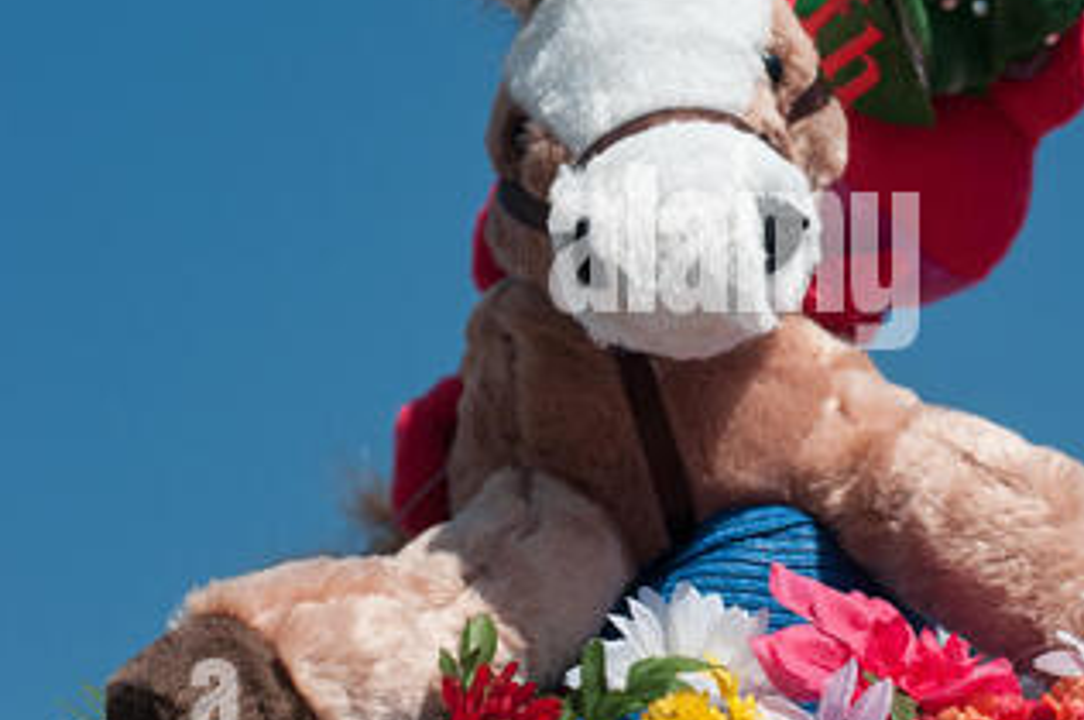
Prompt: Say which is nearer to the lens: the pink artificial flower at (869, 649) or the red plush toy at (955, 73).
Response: The pink artificial flower is closest.

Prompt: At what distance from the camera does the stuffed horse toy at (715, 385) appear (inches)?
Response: Roughly 35.9in from the viewpoint.

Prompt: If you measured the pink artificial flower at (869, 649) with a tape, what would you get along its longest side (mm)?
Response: Around 81mm long.

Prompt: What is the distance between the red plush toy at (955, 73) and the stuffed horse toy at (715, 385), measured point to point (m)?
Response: That's roughly 0.206m.

